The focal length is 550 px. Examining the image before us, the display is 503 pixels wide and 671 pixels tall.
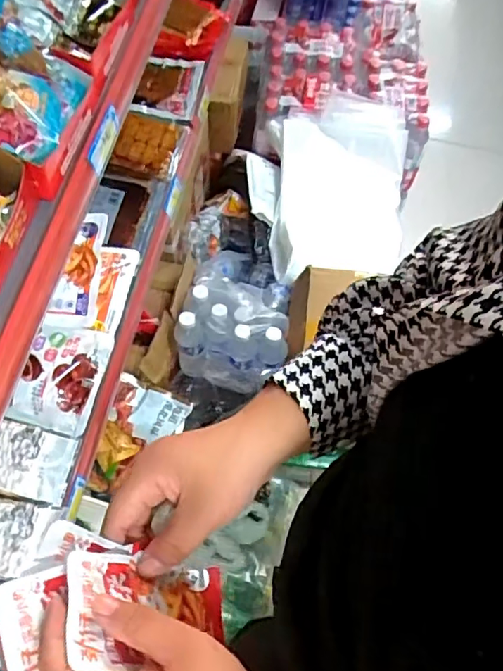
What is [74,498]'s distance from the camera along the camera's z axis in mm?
816

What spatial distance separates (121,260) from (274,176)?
0.521 m

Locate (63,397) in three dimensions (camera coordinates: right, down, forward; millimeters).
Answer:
(-297, 99, 853)

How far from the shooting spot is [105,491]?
1071mm

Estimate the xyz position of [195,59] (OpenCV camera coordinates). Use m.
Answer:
(-0.125, -0.600, 1.222)

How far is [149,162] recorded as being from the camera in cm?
105.5

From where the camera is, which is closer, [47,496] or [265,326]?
[47,496]

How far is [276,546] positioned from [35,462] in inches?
24.80

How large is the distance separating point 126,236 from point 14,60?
1.550 feet

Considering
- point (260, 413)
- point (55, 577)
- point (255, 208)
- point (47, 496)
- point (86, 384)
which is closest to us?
point (55, 577)

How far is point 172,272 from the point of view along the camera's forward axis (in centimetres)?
125.1

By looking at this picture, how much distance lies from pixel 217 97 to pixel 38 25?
31.78 inches

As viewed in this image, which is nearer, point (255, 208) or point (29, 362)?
point (29, 362)

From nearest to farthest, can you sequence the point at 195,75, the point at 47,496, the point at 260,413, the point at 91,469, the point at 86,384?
1. the point at 260,413
2. the point at 47,496
3. the point at 86,384
4. the point at 91,469
5. the point at 195,75

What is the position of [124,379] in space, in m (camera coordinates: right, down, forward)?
(-0.257, 0.089, 1.094)

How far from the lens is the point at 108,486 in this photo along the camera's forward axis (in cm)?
107.1

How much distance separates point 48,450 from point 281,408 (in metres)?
0.560

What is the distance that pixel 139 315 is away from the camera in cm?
113.4

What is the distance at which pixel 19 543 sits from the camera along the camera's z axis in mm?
744

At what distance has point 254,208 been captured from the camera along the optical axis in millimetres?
1320

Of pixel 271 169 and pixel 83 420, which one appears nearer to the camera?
pixel 83 420

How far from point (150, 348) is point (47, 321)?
0.265 m

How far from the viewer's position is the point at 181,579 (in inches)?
14.14
